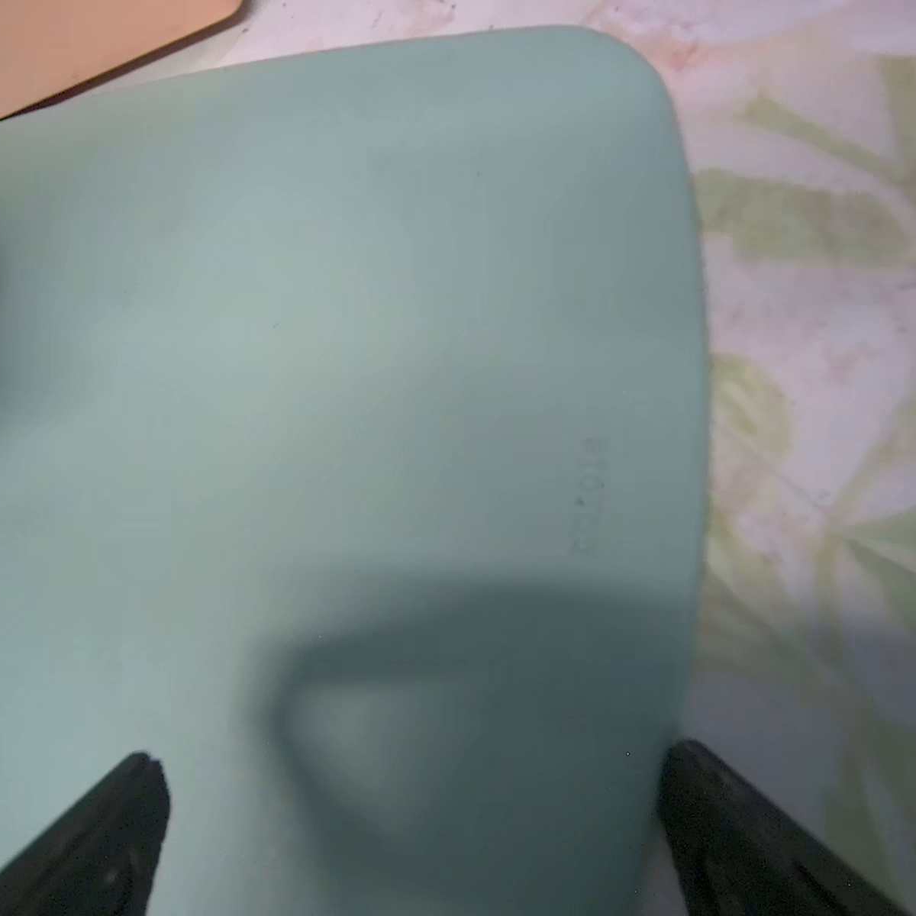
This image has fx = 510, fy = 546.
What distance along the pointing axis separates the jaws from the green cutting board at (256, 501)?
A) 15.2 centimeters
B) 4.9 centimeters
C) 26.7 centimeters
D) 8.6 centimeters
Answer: B)
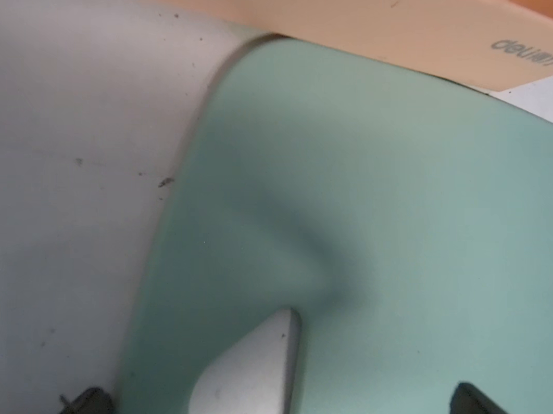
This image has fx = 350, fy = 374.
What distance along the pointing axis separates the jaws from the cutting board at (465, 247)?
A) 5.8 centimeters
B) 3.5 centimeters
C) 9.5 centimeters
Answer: A)
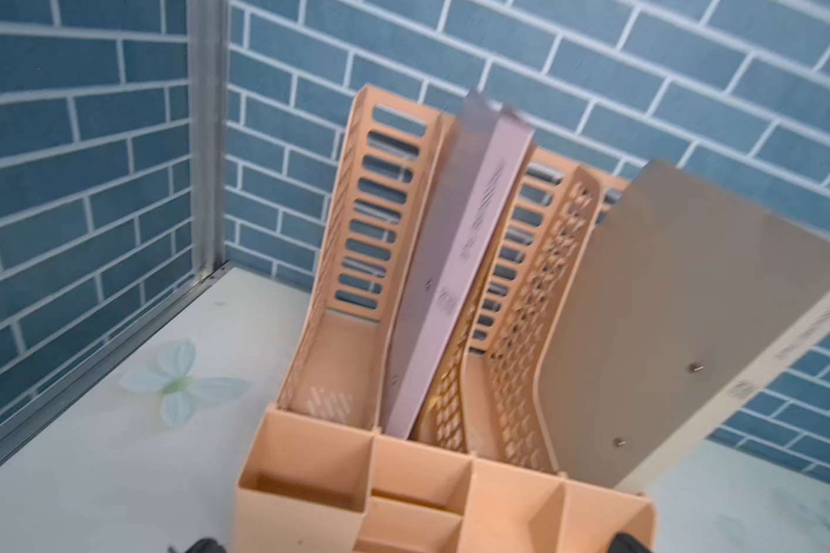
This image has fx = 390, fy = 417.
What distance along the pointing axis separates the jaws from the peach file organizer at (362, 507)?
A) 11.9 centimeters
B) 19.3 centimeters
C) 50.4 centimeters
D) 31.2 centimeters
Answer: A)
